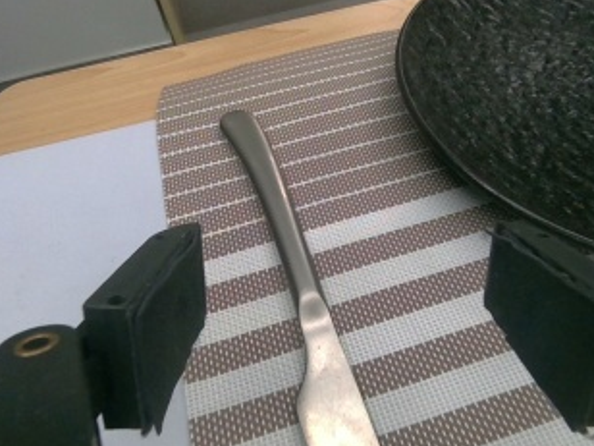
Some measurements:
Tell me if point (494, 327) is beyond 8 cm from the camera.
yes
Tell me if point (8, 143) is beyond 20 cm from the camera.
yes
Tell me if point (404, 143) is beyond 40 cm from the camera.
no
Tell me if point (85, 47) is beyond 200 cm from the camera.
no
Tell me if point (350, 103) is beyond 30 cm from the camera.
no
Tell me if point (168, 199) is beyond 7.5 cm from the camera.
yes
